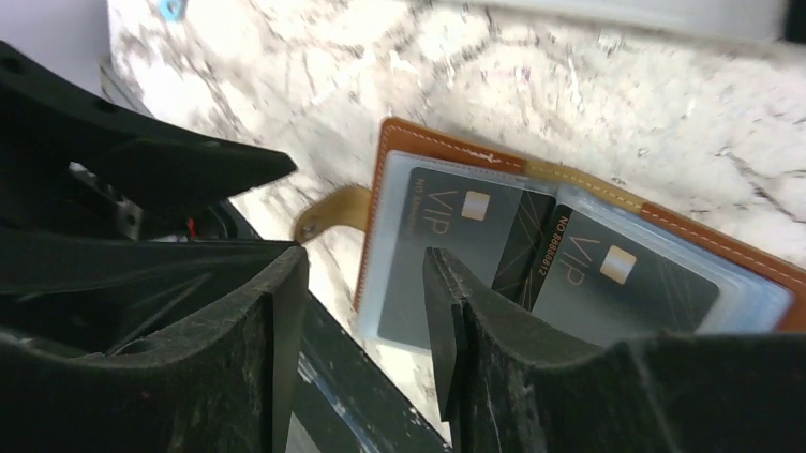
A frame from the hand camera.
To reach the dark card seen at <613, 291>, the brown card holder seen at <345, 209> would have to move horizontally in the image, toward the right.
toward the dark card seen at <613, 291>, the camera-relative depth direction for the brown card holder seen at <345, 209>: closer
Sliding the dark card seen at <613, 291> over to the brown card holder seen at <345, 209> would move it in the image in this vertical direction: up.
